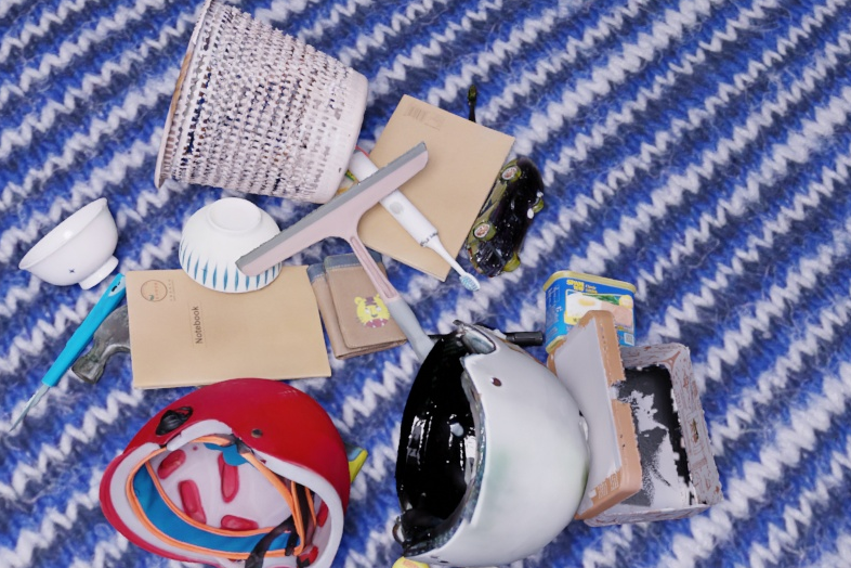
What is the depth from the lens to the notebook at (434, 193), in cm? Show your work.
Edge pixels: (457, 115), (389, 257)
Real size across the line of sight ≈ 18.5 cm
Size in pixels = √((457 − 389)² + (257 − 115)²) = 157 px
Focal length ≈ 990 px
Distance from the camera = focal length × real size / size in pixels = 990 × 18.5 / 157 = 116.7 cm
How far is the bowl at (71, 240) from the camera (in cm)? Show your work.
Edge pixels: (19, 268), (107, 200)
Real size across the line of sight ≈ 12.2 cm
Size in pixels = √((107 − 19)² + (268 − 200)²) = 111 px
Distance from the camera = focal length × real size / size in pixels = 990 × 12.2 / 111 = 108.8 cm
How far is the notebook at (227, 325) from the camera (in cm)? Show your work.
Edge pixels: (129, 330), (320, 318)
Real size across the line of sight ≈ 20.8 cm
Size in pixels = √((320 − 129)² + (330 − 318)²) = 191 px
Distance from the camera = focal length × real size / size in pixels = 990 × 20.8 / 191 = 107.8 cm
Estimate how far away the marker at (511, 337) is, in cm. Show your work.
Edge pixels: (431, 339), (544, 336)
Real size across the line of sight ≈ 12.7 cm
Size in pixels = √((544 − 431)² + (339 − 336)²) = 113 px
Distance from the camera = focal length × real size / size in pixels = 990 × 12.7 / 113 = 111.3 cm
